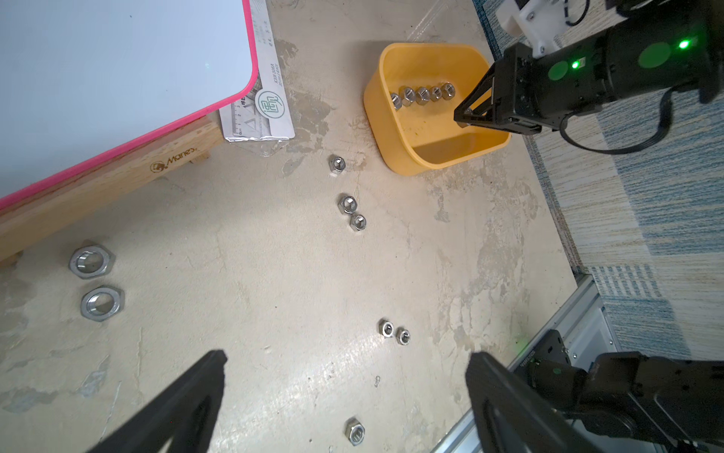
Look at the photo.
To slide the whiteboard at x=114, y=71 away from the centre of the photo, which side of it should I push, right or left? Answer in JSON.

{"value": "right"}

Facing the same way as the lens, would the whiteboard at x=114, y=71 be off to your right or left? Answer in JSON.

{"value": "left"}

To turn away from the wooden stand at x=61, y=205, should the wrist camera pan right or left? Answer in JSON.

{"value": "right"}

